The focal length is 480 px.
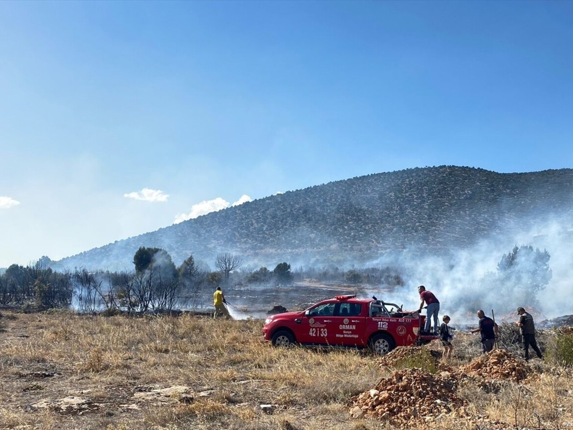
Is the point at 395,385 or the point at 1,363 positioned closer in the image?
the point at 395,385

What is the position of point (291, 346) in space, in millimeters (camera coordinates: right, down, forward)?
(133, 3512, 12757)

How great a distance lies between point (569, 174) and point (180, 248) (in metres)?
57.2

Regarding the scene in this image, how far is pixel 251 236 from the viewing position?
7278 cm

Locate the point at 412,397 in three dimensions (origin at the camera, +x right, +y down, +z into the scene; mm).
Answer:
(1832, 2658, 6924)

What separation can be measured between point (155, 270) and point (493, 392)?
3350 centimetres

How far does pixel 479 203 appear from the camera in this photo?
5984 centimetres

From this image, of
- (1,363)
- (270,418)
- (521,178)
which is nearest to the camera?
(270,418)

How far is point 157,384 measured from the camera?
8.85 m

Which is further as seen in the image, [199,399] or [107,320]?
[107,320]

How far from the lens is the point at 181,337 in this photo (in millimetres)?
14623

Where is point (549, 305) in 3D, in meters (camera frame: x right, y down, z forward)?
(16.59, 5.70, 29.94)

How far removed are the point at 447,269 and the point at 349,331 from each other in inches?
1178

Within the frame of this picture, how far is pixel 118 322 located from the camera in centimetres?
1837

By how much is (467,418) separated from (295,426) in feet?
7.22

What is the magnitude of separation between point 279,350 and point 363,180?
219 feet

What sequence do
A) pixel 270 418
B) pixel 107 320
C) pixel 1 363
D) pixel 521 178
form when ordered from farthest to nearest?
1. pixel 521 178
2. pixel 107 320
3. pixel 1 363
4. pixel 270 418

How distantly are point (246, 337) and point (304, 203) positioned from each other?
62161mm

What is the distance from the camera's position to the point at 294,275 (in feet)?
175

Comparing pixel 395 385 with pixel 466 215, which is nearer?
pixel 395 385

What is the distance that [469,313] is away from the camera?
1073 inches

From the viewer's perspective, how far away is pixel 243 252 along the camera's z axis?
68.9 m

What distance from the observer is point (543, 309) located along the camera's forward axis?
29093 mm
